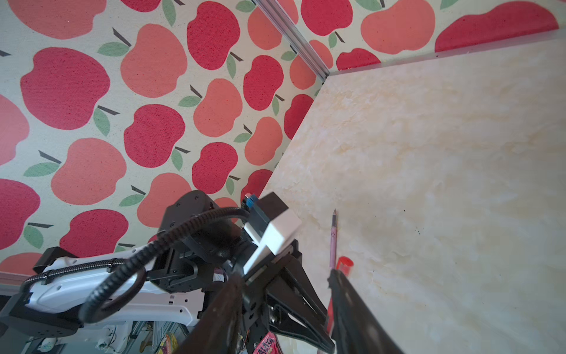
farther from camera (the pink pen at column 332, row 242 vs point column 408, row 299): pink pen at column 332, row 242
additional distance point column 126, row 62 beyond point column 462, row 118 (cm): 16.1
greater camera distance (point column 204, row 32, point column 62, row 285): point column 204, row 32
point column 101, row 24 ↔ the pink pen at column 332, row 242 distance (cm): 74.3
